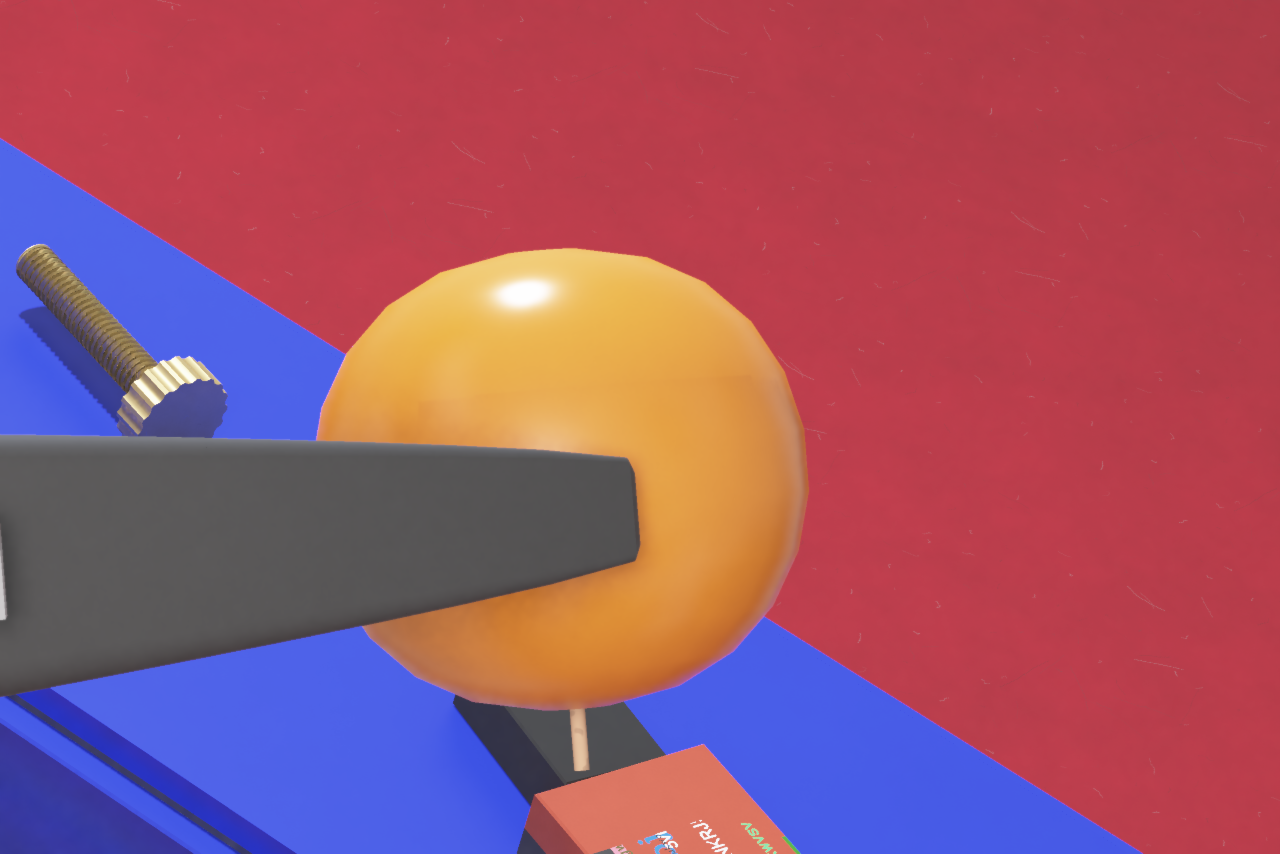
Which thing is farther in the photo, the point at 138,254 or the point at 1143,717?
the point at 1143,717

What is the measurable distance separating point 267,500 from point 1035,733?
6.254 feet

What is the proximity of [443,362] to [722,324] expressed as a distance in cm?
4.6

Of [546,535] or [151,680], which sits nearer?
[546,535]

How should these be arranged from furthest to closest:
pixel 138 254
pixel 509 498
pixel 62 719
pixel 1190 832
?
pixel 1190 832 → pixel 138 254 → pixel 62 719 → pixel 509 498

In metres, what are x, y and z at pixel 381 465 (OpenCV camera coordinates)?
(-0.038, 0.006, 0.717)

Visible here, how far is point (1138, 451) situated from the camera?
9.224 ft

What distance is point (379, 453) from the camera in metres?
0.718

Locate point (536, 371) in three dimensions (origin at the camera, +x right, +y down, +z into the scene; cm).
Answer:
(-1.6, -0.9, 75.6)

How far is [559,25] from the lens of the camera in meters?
3.018

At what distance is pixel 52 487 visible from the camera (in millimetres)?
686

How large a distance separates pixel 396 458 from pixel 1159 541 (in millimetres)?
2056

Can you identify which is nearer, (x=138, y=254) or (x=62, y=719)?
(x=62, y=719)

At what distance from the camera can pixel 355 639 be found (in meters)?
1.691

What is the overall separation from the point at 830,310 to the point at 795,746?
3.806 ft

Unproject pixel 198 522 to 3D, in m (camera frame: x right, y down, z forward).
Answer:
(-0.063, 0.014, 0.699)

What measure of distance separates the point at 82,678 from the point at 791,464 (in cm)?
13.8

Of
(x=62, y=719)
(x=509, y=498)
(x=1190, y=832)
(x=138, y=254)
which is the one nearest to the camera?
(x=509, y=498)

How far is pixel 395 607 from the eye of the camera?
28.27 inches

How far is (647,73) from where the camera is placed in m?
3.000

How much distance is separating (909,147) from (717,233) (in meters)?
0.181

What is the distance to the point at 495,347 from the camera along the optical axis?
29.89 inches

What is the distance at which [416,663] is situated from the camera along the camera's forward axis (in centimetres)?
77.8
